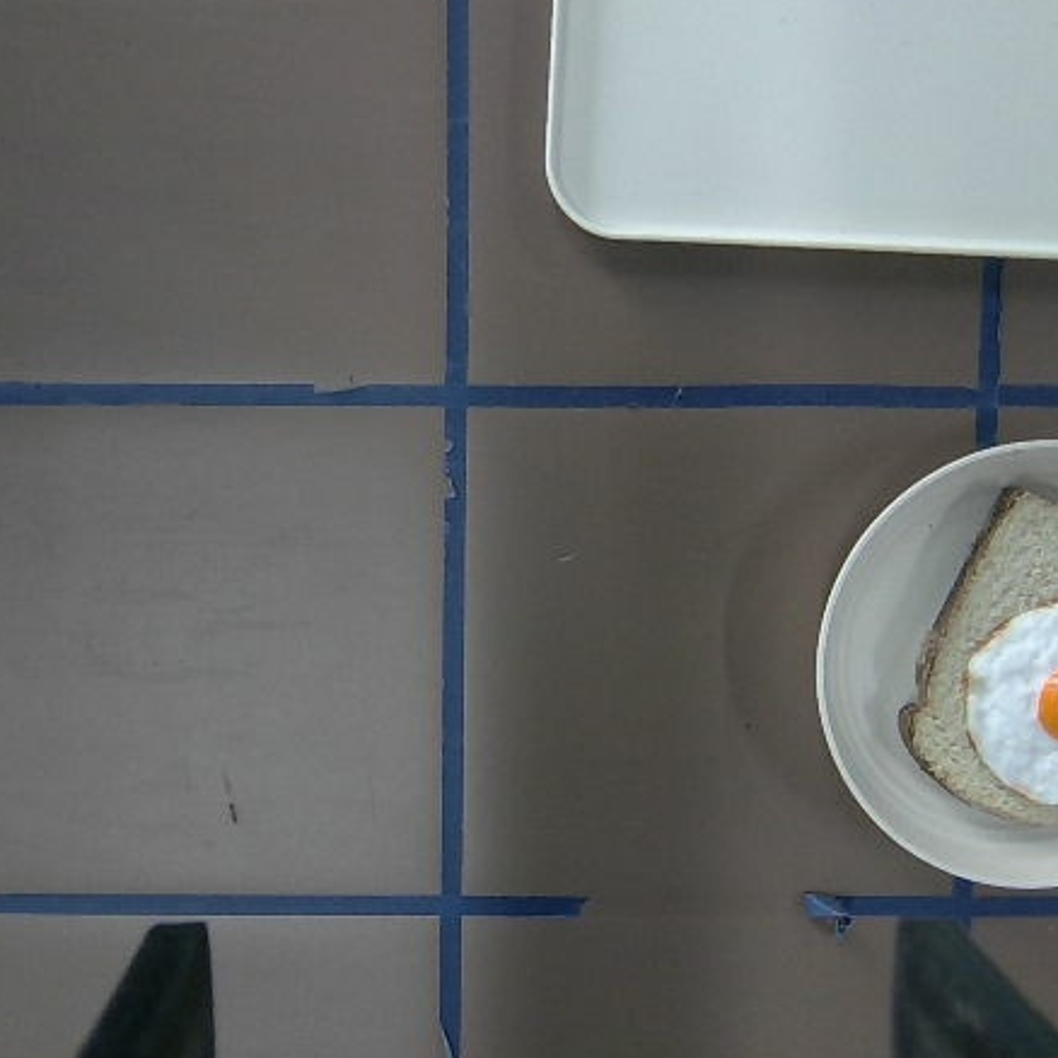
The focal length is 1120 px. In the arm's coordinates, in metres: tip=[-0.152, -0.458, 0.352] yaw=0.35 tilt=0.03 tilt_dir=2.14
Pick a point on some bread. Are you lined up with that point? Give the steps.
Bread: at (1037, 554)
Going straight down, the gripper lands at: (488, 610)
Error right in the picture ≈ 0.242 m
Error up in the picture ≈ 0.024 m
Picture right, in the arm's axes = (cos(yaw), sin(yaw)) = (cos(0.35), sin(0.35)) = (0.939, 0.343)
Picture up, in the arm's axes = (-sin(yaw), cos(yaw)) = (-0.343, 0.939)
Move = error right * picture right + error up * picture up = 0.242 * (0.939, 0.343) + 0.024 * (-0.343, 0.939) = (0.219, 0.106) m
New position = tip + move = (-0.152, -0.458) + (0.219, 0.106) = (0.067, -0.352) m
Length of the move = sqrt(0.219^2 + 0.106^2) = 0.243 m
Lined up (within 0.02 m)? 0.243 >= 0.02, so no
